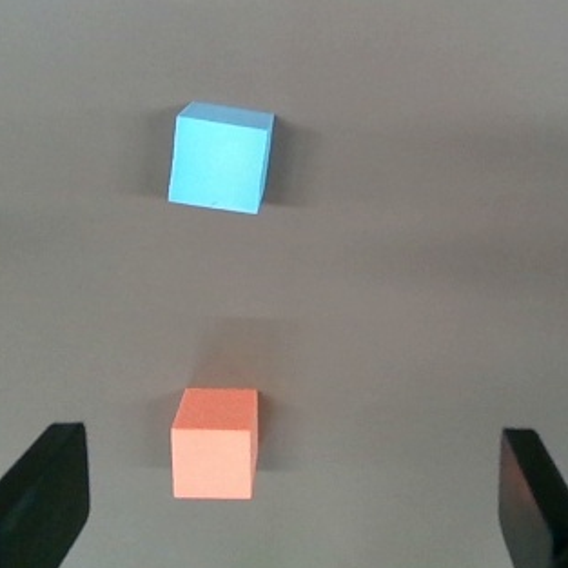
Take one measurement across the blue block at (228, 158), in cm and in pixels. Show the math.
Real size ≈ 6.1 cm
Edge pixels: (175, 151), (267, 164)
Apparent size = √((267 − 175)² + (164 − 151)²) = 93 px
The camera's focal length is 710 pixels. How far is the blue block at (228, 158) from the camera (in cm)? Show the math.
Depth = focal length × real size ÷ apparent size = 710 × 6.1 ÷ 93 = 46.6 cm
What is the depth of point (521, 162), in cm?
54.0
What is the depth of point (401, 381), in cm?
59.0
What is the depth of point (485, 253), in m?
0.560
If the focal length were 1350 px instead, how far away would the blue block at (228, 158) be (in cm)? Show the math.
Depth = focal length × real size ÷ apparent size = 1350 × 6.1 ÷ 93 = 88.5 cm
